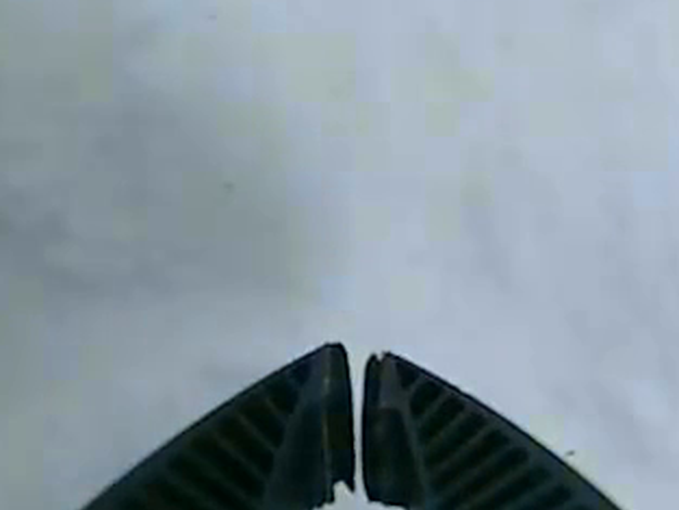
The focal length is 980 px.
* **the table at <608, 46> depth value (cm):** 16
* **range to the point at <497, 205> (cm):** 17
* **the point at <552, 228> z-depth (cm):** 18
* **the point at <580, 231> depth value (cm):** 18
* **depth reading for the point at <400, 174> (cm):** 17
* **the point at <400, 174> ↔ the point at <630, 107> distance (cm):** 4
